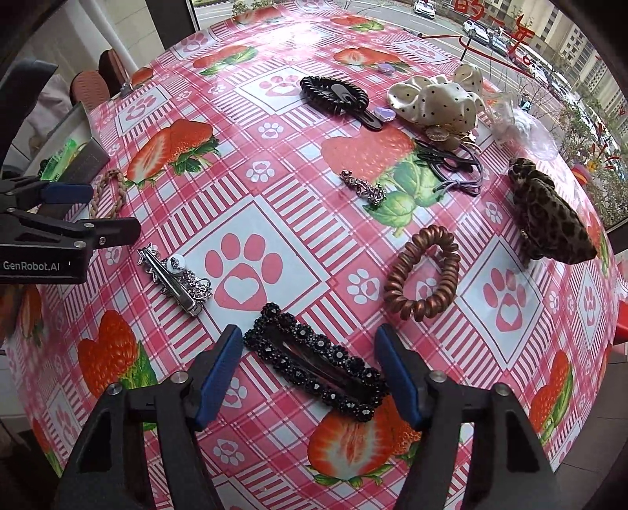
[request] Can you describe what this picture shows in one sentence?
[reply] Robot grippers are over a table with a pink strawberry-and-paw-print cloth, on which hair clips, hair ties and scrunchies are spread out near a window.
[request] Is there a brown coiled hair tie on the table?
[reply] Yes, there is.
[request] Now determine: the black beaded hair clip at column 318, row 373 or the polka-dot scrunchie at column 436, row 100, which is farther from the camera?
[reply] I'd go with the polka-dot scrunchie.
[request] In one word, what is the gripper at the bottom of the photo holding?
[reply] Nothing
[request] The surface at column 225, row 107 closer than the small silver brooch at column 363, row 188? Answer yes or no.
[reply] no
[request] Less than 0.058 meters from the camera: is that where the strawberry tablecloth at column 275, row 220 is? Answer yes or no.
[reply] no
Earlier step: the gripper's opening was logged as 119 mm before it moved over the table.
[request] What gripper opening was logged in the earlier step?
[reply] 119 mm
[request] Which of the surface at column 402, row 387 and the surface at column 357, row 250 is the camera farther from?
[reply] I think the surface at column 357, row 250.
